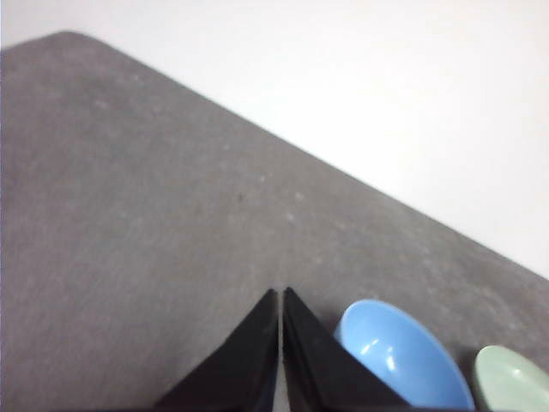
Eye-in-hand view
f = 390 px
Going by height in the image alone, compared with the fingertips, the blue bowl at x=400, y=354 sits lower.
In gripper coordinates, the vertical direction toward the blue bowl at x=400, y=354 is down.
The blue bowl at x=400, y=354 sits 0.313 m from the gripper's fingertips.
